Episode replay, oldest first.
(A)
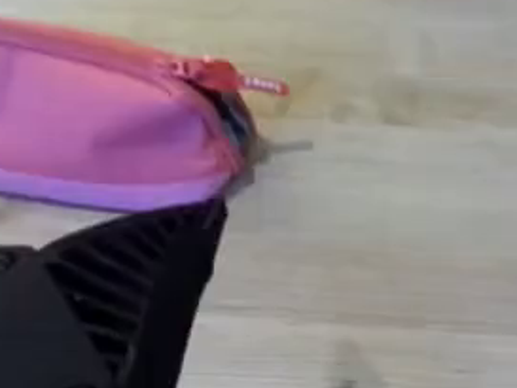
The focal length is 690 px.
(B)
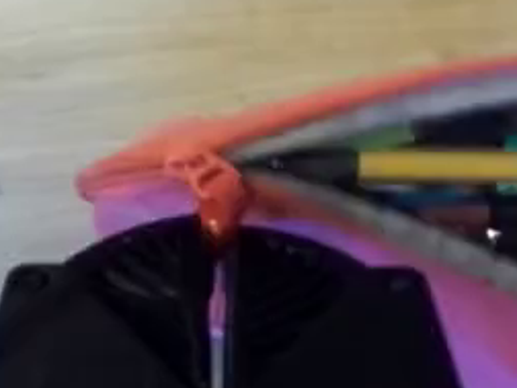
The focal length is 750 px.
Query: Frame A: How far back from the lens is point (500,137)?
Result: About 0.428 metres.
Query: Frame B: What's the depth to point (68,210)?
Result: About 0.307 metres.
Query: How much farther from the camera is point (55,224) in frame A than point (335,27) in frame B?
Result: 0.139 metres.
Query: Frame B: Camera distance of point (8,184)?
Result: About 0.312 metres.
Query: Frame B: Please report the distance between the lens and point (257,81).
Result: About 0.304 metres.
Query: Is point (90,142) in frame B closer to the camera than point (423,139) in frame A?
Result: Yes.
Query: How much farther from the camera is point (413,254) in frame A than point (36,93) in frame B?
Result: 0.080 metres.
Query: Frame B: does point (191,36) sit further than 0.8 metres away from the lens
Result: No.
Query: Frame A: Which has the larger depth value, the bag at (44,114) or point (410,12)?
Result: Point (410,12).
